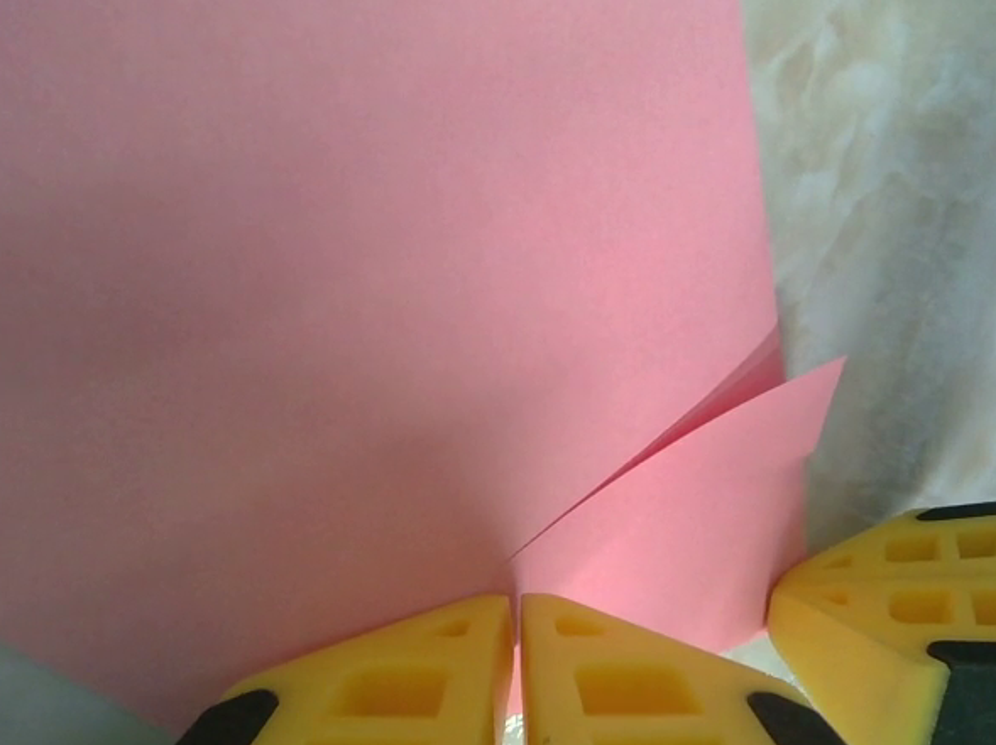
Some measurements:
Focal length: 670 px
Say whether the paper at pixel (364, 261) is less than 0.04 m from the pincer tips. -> no
